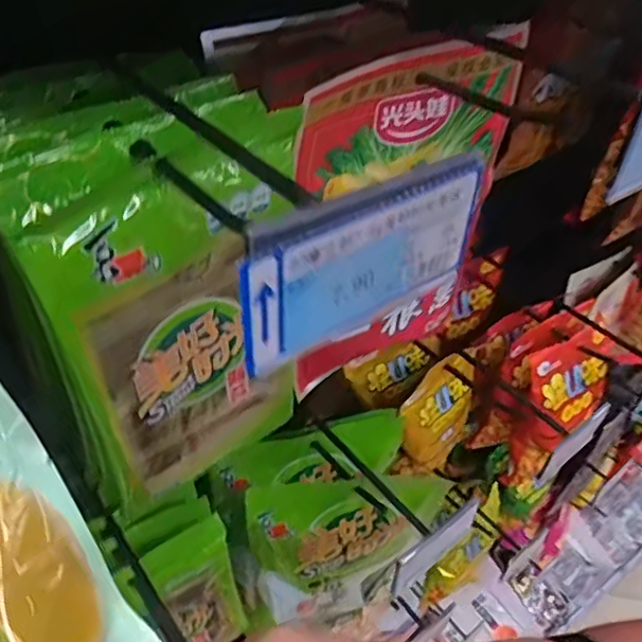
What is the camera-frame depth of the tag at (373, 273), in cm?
17.6
